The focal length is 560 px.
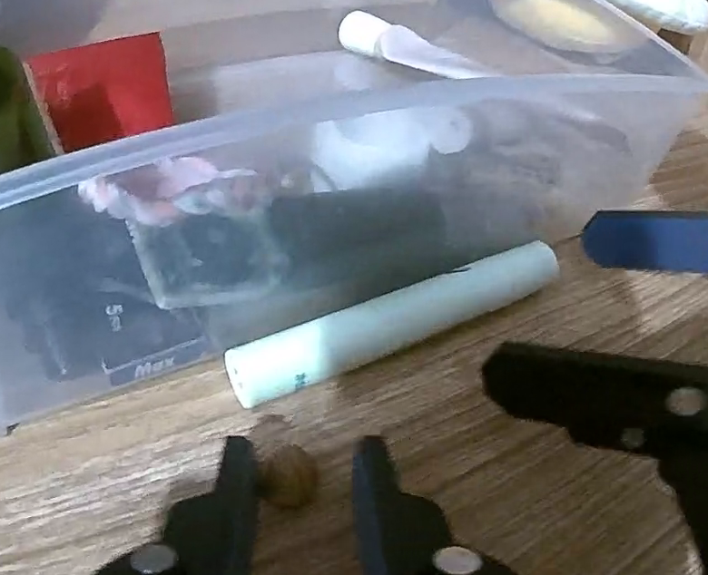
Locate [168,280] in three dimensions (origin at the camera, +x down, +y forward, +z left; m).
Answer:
(-0.002, 0.109, 0.037)

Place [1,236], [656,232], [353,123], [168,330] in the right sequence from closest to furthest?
[1,236] → [353,123] → [168,330] → [656,232]

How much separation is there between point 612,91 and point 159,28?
0.18 m

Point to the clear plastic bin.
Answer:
(216, 144)

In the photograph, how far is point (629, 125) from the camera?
0.15 meters

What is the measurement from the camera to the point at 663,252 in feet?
0.50

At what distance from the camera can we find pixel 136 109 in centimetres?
17.3

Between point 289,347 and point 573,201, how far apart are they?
4.29 inches

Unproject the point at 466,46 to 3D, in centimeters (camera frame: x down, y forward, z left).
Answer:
(-12.5, 26.8, -6.0)

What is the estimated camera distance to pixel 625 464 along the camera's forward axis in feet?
0.47

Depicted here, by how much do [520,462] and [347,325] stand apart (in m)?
0.06

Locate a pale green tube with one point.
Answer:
(389, 317)

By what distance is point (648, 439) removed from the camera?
9.1 centimetres

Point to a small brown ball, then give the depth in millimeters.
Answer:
(290, 481), 124 millimeters

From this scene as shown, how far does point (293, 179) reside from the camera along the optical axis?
0.341ft

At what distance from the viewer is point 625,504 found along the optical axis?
0.442 ft

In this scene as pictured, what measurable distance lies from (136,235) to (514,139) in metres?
0.09

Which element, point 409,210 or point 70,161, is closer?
point 70,161

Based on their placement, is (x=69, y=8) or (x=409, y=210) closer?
(x=409, y=210)

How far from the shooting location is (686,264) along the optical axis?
0.15 meters
